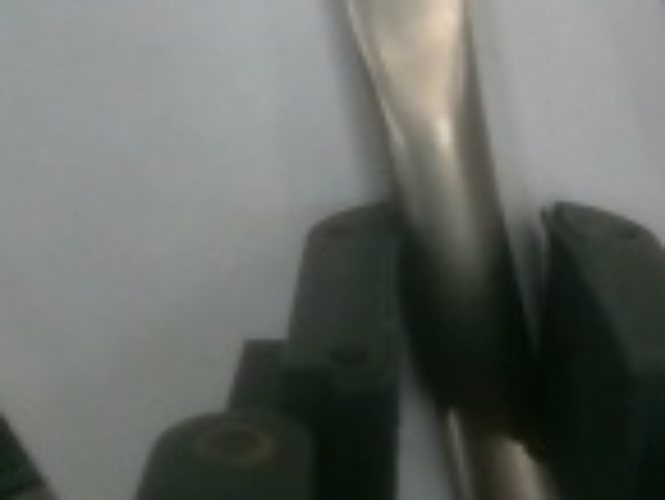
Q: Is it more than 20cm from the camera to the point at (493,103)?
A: No
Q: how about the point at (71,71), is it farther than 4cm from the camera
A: Yes
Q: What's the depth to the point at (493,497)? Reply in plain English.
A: The z-distance from the camera to the point at (493,497) is 9.0cm.
